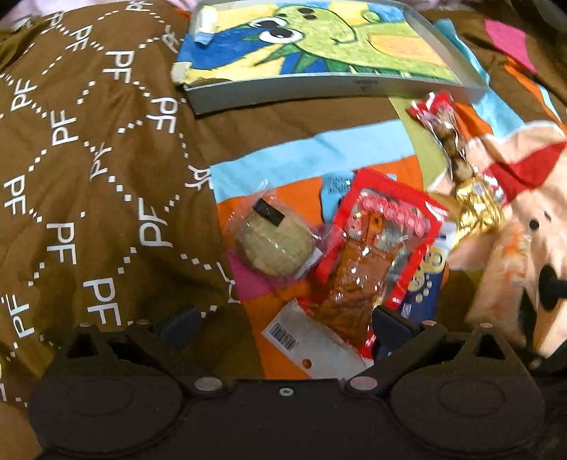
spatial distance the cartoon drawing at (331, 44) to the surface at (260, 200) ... 24 cm.
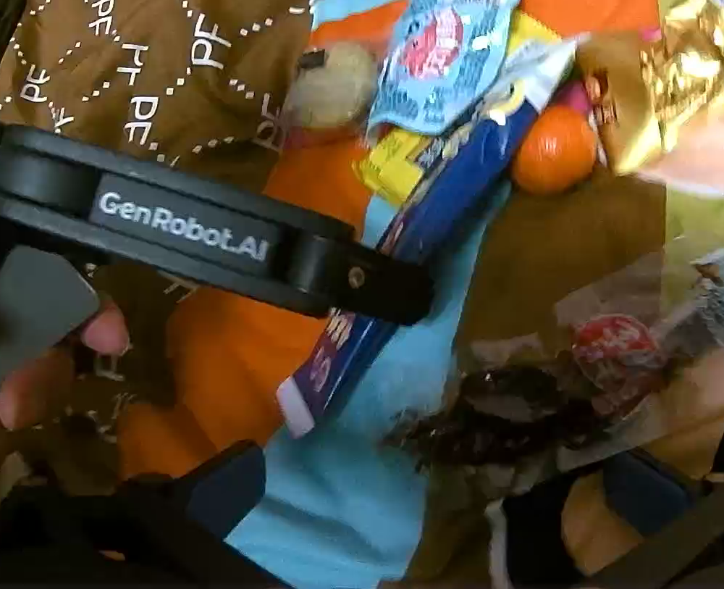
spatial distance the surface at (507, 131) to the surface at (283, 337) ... 11 cm.
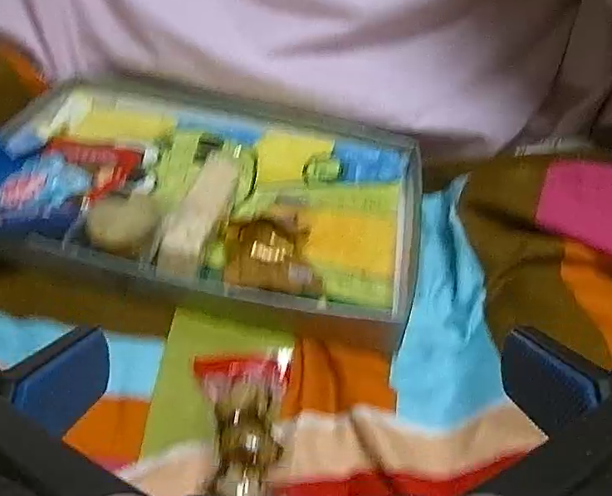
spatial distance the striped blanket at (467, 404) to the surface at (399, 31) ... 37 cm.
